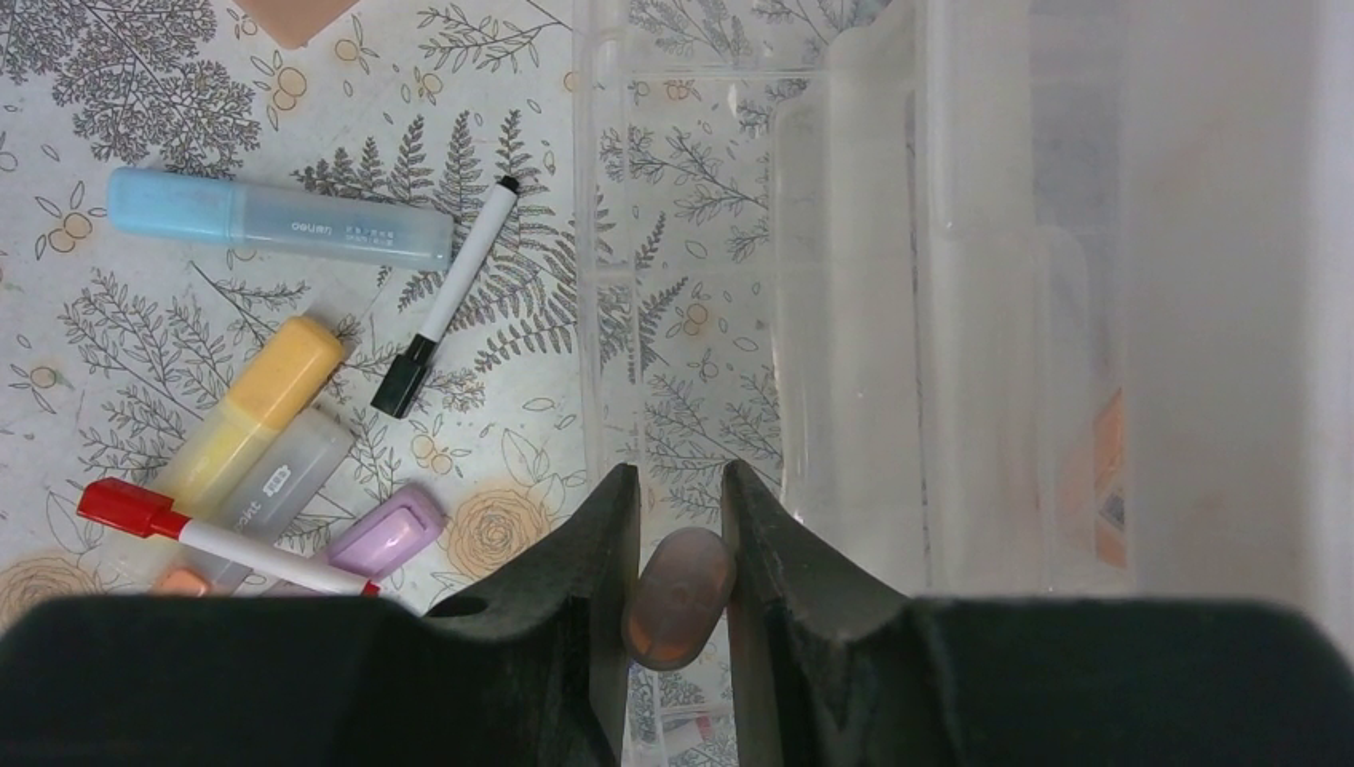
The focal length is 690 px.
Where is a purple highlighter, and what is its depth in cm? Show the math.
Position in the image: (391, 534)
Edge pixels: (365, 517), (401, 563)
Span in the image = sqrt((401 - 365)^2 + (563 - 517)^2) = 58 px
True span ≈ 2.3 cm
Depth = focal length * true span / span in the image = 690 * 2.3 / 58 = 27.4 cm
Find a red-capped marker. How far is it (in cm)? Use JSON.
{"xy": [120, 504], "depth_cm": 24.1}
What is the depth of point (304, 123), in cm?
26.6
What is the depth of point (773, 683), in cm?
7.0
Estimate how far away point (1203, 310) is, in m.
0.088
